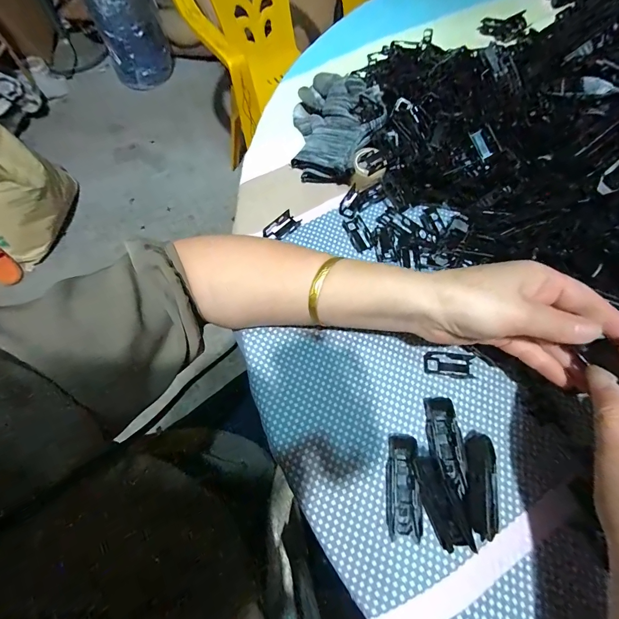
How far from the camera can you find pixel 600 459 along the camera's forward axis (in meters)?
0.17

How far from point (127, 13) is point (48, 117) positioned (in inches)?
28.63

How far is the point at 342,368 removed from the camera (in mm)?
285

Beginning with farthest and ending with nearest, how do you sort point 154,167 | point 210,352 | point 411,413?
point 154,167, point 210,352, point 411,413

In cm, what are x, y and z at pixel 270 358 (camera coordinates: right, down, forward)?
(-3.4, 4.3, 29.1)

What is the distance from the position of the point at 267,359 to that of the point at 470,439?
0.17 m

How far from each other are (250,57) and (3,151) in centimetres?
91.8

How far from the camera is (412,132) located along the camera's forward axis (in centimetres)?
34.5

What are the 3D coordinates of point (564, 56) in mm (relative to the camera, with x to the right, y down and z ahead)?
(246, -244, 322)

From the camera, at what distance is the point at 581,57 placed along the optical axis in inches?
12.30

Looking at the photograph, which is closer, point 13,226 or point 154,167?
point 13,226

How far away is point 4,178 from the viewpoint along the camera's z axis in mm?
1094

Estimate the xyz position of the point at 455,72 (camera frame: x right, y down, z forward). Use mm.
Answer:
(155, -253, 356)

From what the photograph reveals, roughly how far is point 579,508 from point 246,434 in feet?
1.26

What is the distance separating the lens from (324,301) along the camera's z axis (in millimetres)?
242

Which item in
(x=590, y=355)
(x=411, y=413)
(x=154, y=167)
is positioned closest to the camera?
(x=590, y=355)

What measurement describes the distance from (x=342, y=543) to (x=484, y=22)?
0.67m

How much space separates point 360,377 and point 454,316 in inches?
4.04

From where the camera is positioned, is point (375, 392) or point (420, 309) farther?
point (375, 392)

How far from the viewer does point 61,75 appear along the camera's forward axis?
6.561 feet

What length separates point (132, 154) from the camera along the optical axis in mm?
1578

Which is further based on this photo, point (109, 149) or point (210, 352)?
point (109, 149)

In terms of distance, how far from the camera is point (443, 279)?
0.691 feet
